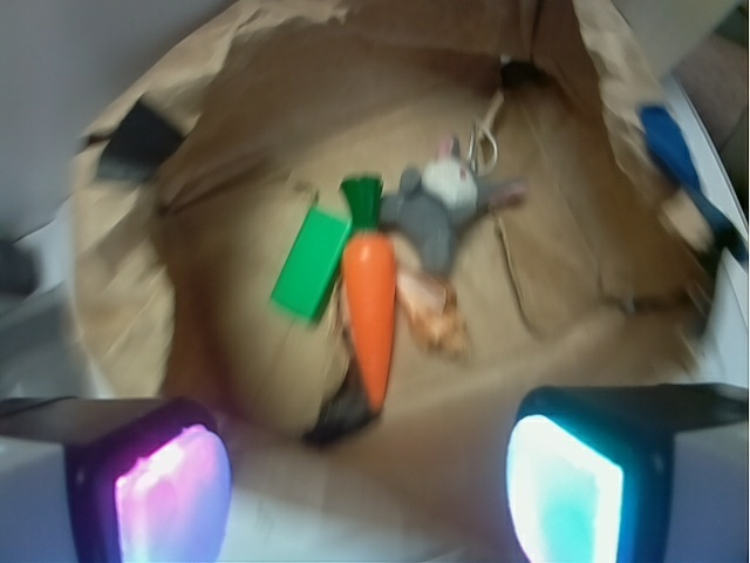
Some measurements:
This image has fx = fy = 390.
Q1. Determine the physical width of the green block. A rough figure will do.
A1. Roughly 1in.

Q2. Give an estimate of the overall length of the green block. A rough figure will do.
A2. I'd say 2in.

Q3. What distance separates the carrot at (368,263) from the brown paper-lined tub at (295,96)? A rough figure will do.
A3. Best guess: 4in.

